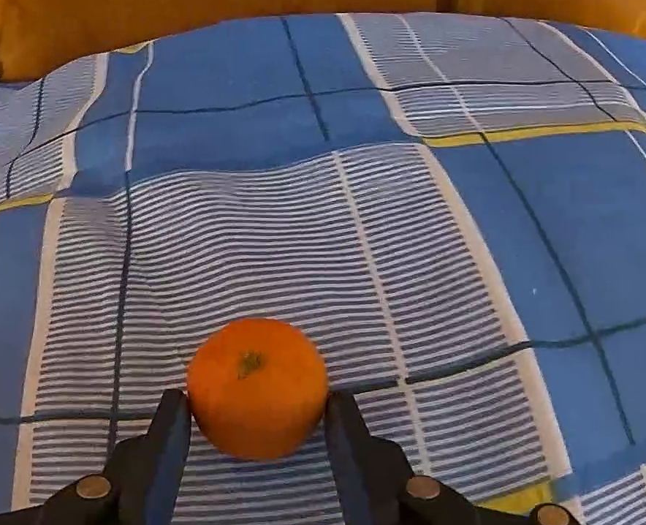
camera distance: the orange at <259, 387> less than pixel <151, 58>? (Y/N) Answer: Y
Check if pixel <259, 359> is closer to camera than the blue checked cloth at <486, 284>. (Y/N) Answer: Y
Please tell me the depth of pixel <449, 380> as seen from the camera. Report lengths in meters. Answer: 0.135 meters
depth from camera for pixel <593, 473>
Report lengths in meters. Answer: 0.110 meters
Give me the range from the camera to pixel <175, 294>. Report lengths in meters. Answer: 0.159 meters
